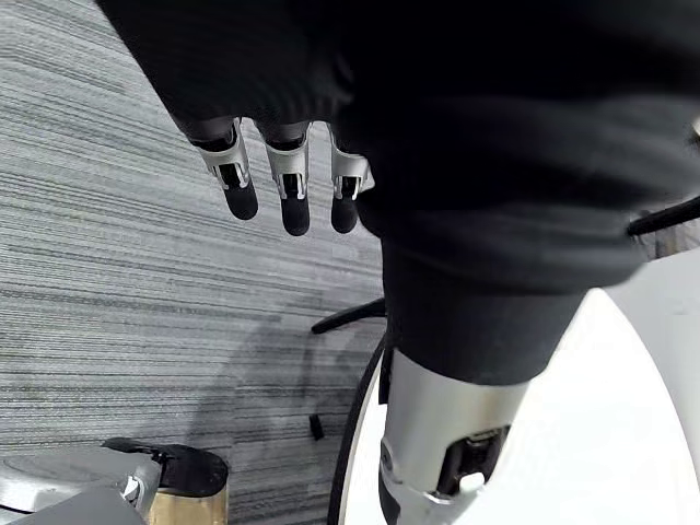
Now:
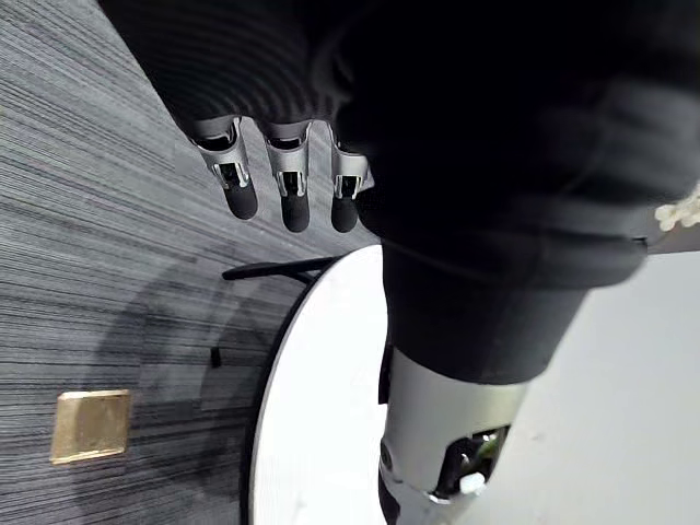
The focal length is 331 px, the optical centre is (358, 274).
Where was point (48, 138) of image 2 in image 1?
[130, 230]
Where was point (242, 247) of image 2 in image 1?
[329, 295]
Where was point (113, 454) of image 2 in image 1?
out of view
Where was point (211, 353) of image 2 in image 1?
[310, 422]
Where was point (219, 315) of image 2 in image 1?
[313, 376]
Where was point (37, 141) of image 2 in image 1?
[120, 236]
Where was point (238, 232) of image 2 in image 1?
[323, 279]
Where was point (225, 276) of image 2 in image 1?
[315, 330]
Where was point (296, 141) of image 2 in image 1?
on the gripper
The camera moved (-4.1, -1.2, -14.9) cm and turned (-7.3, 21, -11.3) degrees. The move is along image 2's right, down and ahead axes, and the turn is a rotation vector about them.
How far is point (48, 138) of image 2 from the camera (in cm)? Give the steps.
In image 1: (130, 230)
Lens distortion: small
Corrected for the turn = (130, 230) rotated by (7.3, -21, 11.3) degrees = (-115, 72)
Disparity in x = -115 - 48 = -163 px
Pixels from centre = -115 - 358 = -473 px
Depth = (focal length * move right - pixels from centre * move ahead) / disparity = (331 * (-4.1) - (-473) * (-14.9)) / (-163) = (-1357.1 - 7047.7) / (-163) = -8404.8 / (-163) = 51.6 cm
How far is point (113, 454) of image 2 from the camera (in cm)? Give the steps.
In image 1: out of view, so can't triangulate
Depth by eye: about 57.4 cm
